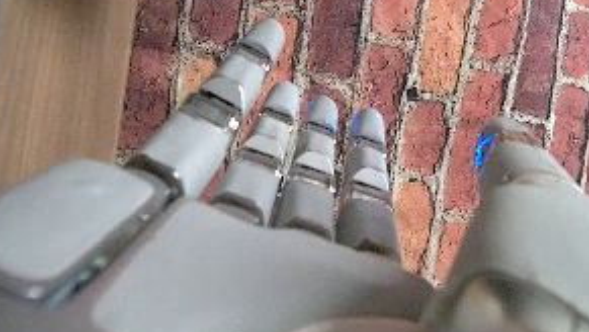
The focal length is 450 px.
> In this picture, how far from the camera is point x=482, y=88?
549 millimetres
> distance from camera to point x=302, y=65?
532 millimetres
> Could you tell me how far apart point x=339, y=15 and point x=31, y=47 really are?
328 millimetres
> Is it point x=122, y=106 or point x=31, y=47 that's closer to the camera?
point x=31, y=47
